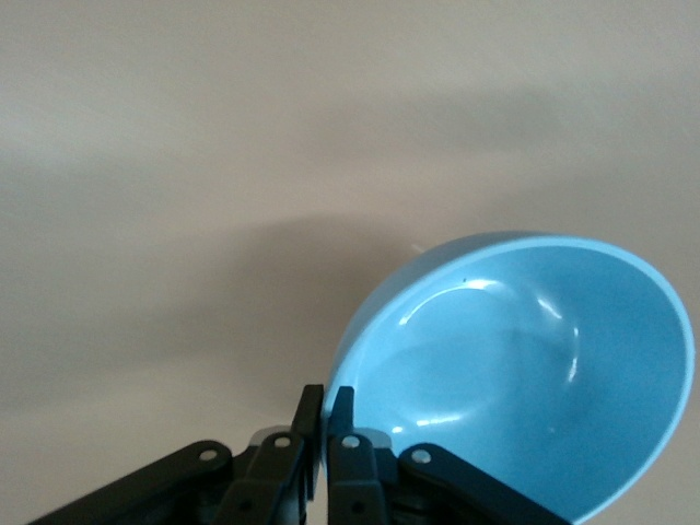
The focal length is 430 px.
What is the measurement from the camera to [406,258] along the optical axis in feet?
0.846

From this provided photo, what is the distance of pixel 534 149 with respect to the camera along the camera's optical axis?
0.812 ft

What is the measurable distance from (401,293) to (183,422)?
206 mm

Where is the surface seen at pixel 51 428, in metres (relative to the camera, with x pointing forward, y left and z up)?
(0.259, 0.186, -0.099)

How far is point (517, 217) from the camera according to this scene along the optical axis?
25.9cm

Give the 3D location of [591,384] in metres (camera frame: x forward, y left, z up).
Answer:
(0.187, -0.105, -0.052)

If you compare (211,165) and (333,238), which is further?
(333,238)

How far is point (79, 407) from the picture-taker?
258 millimetres

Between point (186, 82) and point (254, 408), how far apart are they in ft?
0.643

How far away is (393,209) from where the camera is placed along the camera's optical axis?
24.7 cm

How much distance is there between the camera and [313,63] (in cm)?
21.8

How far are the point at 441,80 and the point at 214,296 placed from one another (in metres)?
0.176

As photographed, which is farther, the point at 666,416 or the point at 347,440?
the point at 666,416

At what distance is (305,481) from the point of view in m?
0.124

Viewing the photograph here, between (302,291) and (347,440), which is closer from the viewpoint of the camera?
(347,440)

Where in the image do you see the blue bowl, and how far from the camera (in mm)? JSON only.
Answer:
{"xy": [524, 372], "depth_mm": 196}

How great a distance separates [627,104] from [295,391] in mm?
266

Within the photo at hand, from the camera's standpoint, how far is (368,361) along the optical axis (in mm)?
186
